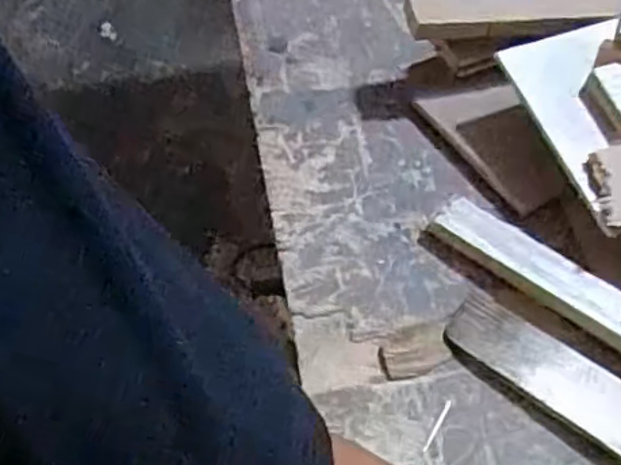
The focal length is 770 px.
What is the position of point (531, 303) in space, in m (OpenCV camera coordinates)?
(0.154, 0.049, 0.519)

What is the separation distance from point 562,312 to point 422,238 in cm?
11.3

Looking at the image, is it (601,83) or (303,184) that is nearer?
(601,83)

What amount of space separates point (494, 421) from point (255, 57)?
379mm

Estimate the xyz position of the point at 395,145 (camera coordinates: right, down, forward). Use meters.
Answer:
(0.070, -0.070, 0.611)

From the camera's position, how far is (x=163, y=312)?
21.1 centimetres

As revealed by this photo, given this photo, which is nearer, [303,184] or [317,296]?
[317,296]

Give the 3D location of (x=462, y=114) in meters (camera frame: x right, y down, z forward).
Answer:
(0.123, -0.095, 0.608)

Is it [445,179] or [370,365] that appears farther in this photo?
[445,179]

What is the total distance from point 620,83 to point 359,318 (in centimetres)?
25.3

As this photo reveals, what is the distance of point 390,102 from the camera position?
634 mm

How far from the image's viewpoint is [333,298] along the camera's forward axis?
1.763 ft

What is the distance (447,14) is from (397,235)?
6.93 inches

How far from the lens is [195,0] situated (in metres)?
2.257

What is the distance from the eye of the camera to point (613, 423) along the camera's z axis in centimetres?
46.3

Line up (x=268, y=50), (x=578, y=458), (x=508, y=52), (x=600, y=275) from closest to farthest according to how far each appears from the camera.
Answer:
(x=578, y=458) < (x=600, y=275) < (x=508, y=52) < (x=268, y=50)

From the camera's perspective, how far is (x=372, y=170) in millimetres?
599

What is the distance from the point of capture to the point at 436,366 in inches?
19.62

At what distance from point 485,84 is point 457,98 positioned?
0.026 m

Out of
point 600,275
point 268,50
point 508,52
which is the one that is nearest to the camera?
point 600,275

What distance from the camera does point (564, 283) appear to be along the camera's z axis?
0.511 meters

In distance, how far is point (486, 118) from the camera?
600mm

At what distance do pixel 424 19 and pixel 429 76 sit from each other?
2.52 inches
